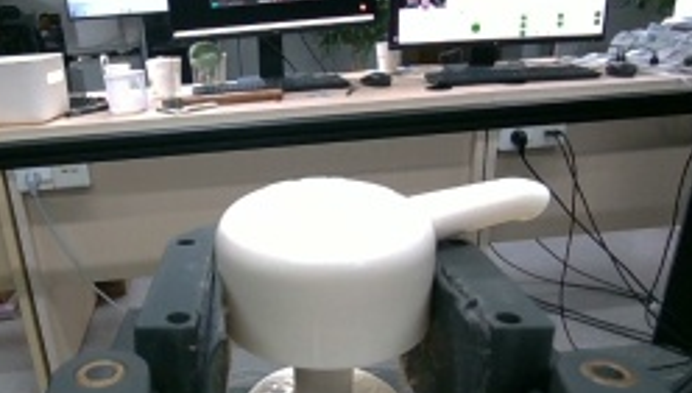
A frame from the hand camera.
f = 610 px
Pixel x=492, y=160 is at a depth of 1.590 m.
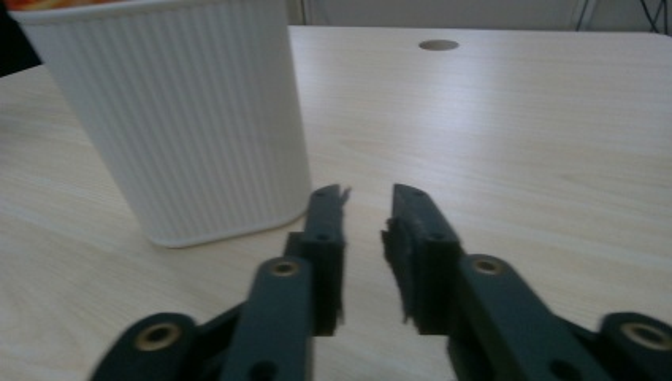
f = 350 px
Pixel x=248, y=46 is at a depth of 0.155 m.
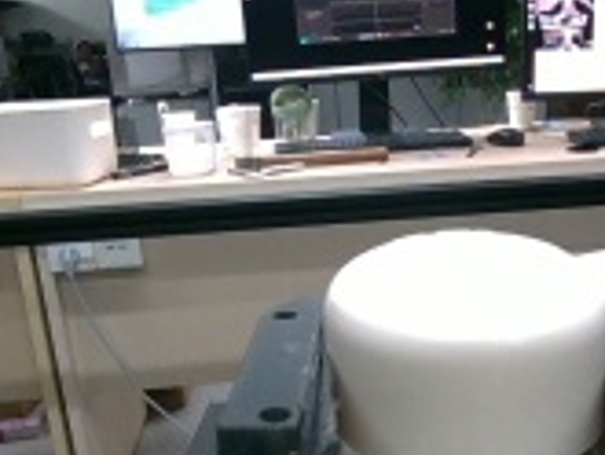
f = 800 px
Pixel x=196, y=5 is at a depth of 4.322 m.
